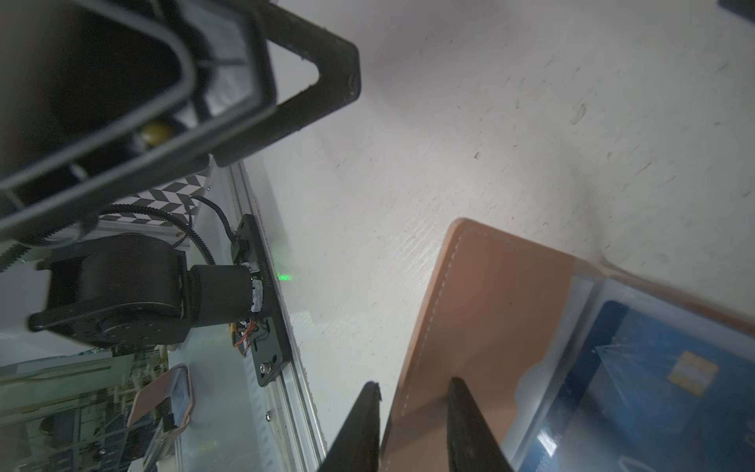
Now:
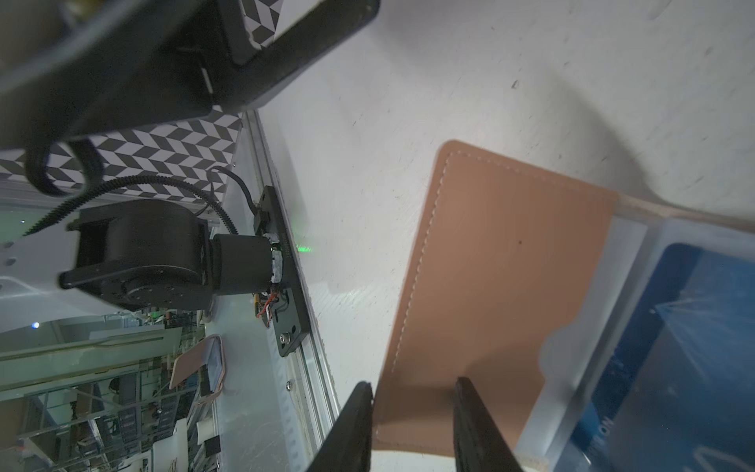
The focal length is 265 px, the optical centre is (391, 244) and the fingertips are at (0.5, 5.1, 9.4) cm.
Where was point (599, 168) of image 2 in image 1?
[541, 230]
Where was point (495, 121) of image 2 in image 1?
[462, 183]
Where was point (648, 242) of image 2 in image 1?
[593, 295]
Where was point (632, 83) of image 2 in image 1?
[561, 168]
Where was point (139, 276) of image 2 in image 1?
[116, 314]
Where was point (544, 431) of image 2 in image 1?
[512, 444]
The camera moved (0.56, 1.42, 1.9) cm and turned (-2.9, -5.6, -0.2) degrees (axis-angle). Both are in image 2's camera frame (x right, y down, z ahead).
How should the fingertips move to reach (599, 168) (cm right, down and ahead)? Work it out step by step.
In image 1: (541, 230)
Lens distortion: small, but non-square pixels can throw off triangulation
Depth ≈ 9.6 cm
Right of the camera = (x - centre x) * depth / focal length = (599 - 391) * 9.6 / 265 = 7.5 cm
Down from the camera = (y - centre y) * depth / focal length = (168 - 244) * 9.6 / 265 = -2.8 cm
From the fingertips = (right, down, depth) - fingertips = (7.5, -2.8, 9.6) - (0.5, 5.1, 9.4) = (7.0, -7.9, 0.2) cm
Between the fingers? no
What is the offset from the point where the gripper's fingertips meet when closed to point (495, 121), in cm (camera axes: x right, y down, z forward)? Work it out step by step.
In image 1: (462, 183)
Lens distortion: small, but non-square pixels can throw off triangulation
Depth ≈ 12.3 cm
Right of the camera ≈ 4.8 cm
Down from the camera ≈ -5.3 cm
From the fingertips = (right, down, depth) - fingertips = (4.8, -5.3, 12.3) - (0.5, 5.1, 9.4) = (4.3, -10.4, 2.9) cm
Between the fingers? no
